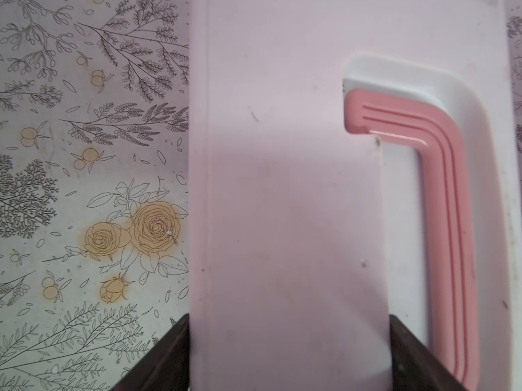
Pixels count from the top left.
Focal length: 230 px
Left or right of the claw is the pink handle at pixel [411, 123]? Right.
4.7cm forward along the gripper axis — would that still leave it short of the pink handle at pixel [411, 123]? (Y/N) N.
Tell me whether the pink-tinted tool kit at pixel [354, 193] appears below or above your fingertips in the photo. Above.
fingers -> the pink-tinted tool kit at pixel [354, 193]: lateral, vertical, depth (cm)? Right: 2.5cm, up: 4.9cm, forward: 1.7cm.
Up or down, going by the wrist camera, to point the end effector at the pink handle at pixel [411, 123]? Up.
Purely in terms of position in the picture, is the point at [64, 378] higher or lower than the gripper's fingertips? Lower.
